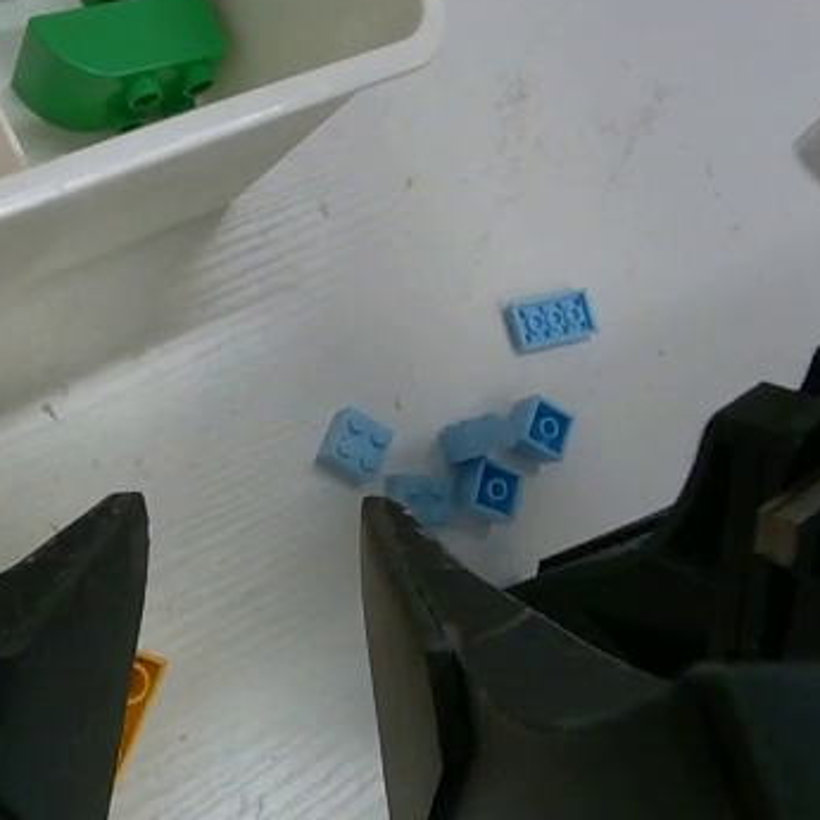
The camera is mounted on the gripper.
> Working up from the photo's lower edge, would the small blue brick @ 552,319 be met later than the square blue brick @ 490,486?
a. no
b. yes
b
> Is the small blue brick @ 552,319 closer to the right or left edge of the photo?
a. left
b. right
b
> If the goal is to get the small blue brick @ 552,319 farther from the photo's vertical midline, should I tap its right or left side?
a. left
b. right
a
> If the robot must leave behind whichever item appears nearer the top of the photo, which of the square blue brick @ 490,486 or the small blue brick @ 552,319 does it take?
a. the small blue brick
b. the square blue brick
b
